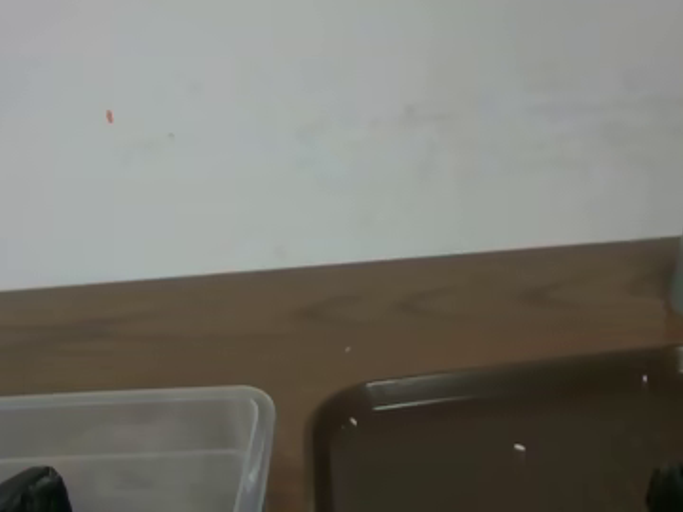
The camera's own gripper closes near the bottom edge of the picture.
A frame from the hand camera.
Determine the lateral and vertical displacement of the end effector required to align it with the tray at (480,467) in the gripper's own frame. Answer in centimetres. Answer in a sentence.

You'd move 6.9 centimetres right and 18.2 centimetres down.

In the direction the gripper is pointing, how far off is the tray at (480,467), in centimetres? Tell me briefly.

The tray at (480,467): 20.0 centimetres.

